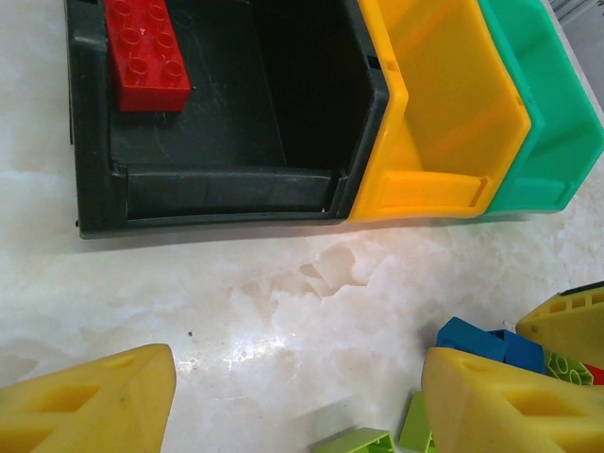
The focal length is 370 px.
### A card covers exactly one half of the image, right or left. Which half must it be if the part of the orange-yellow container at column 456, row 125 is hidden?
right

### Suppose you trimmed away the right half of the picture. Would most of the orange-yellow container at column 456, row 125 remain?
no

